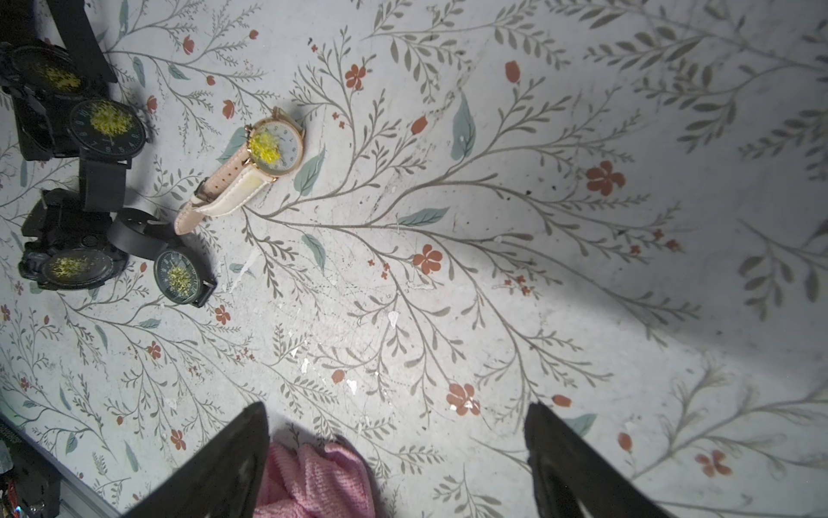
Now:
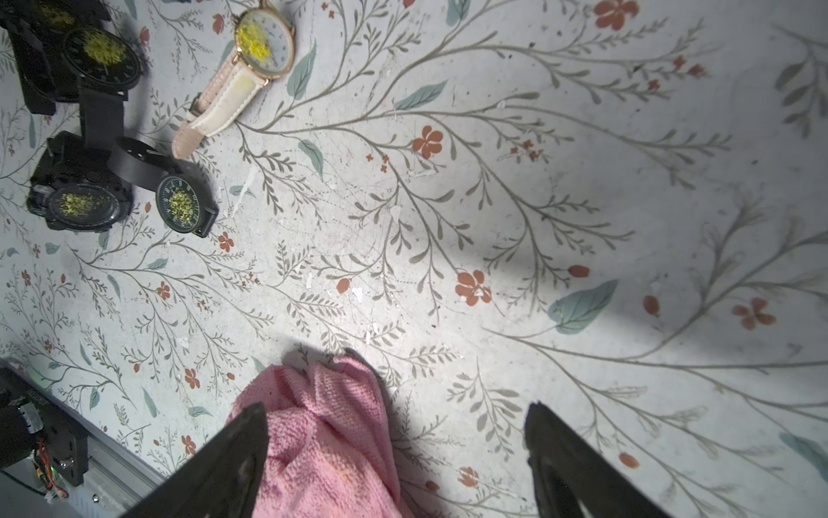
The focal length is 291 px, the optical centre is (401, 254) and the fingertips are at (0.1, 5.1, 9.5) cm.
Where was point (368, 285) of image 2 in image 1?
[363, 380]
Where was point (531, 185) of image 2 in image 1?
[521, 316]
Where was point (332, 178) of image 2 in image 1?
[333, 275]
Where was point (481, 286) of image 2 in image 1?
[470, 399]
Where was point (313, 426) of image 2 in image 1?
out of view
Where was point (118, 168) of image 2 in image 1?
[116, 239]
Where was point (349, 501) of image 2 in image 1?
out of view
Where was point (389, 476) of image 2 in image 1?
out of view
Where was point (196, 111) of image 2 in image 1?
[202, 194]
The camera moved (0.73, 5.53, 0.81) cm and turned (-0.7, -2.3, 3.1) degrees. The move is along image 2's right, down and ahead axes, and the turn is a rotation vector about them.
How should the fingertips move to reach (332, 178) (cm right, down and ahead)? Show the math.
Same point in image 1: (333, 275)
Lens distortion: small, but non-square pixels can throw off triangulation
Depth ≈ 17.8 cm
Right of the camera ≈ -4.2 cm
Down from the camera ≈ -4.3 cm
From the fingertips = (right, down, depth) - fingertips = (-4.2, -4.3, 17.8) - (0.1, 5.1, 9.5) = (-4.3, -9.4, 8.3) cm
Between the fingers? no
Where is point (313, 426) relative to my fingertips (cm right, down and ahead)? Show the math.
Same point in image 1: out of view, so can't triangulate
Depth ≈ 16.4 cm
Right of the camera ≈ -4.9 cm
Down from the camera ≈ 9.1 cm
From the fingertips = (right, down, depth) - fingertips = (-4.9, 9.1, 16.4) - (0.1, 5.1, 9.5) = (-5.0, 4.0, 6.9) cm
Between the fingers? no
